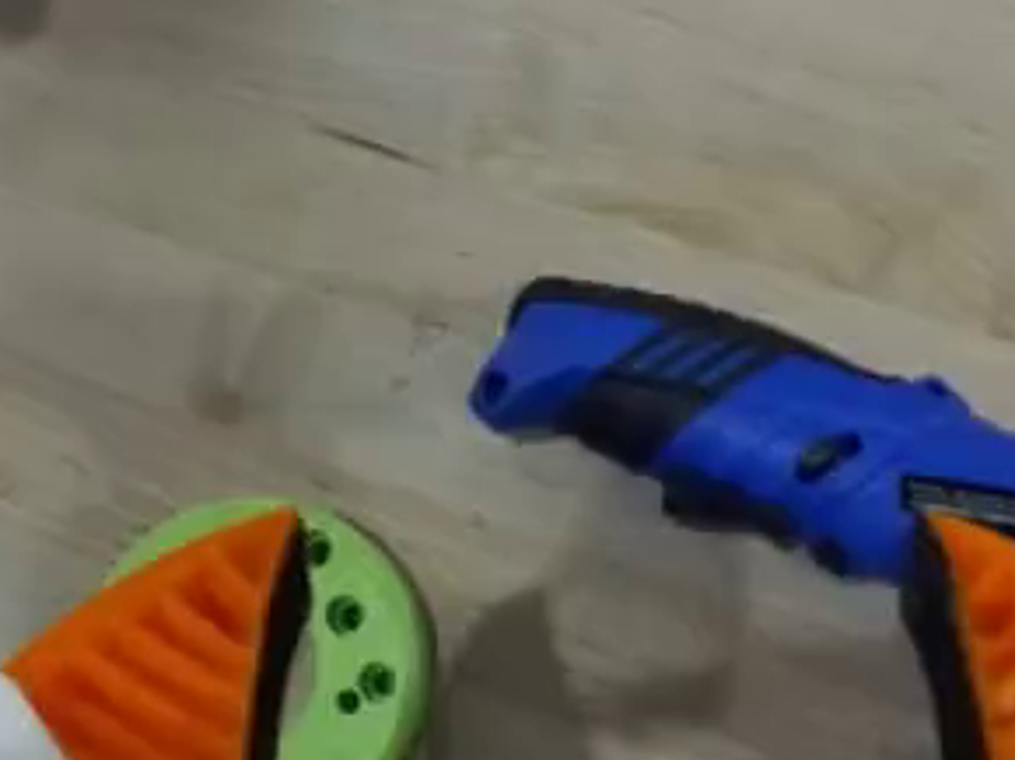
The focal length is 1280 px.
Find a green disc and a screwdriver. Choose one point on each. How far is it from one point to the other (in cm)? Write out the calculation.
Green disc: pixel (337, 660), depth ≈ 31.7 cm
Screwdriver: pixel (876, 467), depth ≈ 29.0 cm
Difference in the image plane ≈ 13.6 cm
Depth difference = 31.7 - 29.0 = 2.7 cm
Total distance = √(difference in the image plane² + depth difference²) = √(13.6² + 2.7²) = 13.9 cm
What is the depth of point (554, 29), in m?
0.369
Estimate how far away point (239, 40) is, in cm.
37.4
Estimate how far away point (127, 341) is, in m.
0.357
